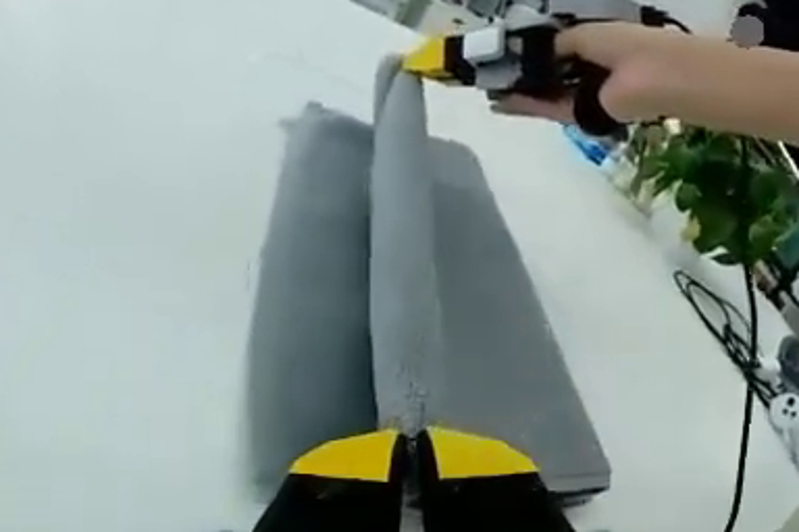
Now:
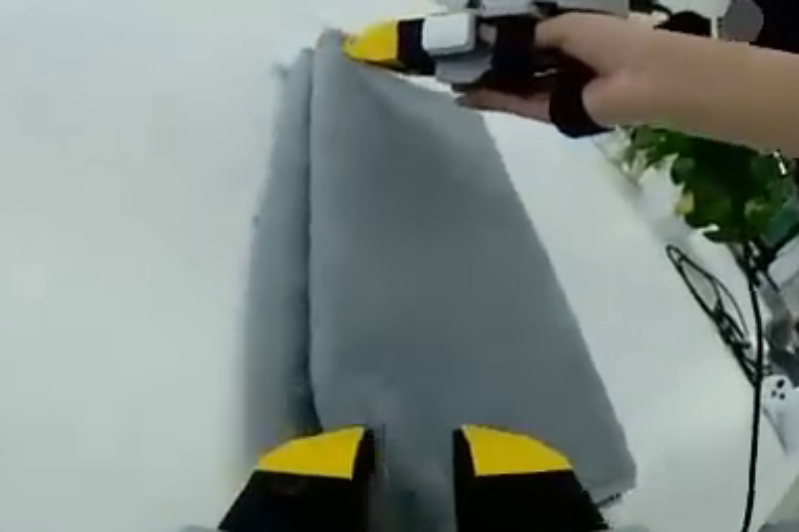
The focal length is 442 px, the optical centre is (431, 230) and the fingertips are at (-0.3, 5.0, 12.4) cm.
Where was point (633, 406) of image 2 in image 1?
[629, 427]
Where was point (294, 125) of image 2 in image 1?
[297, 173]
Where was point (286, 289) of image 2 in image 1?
[288, 315]
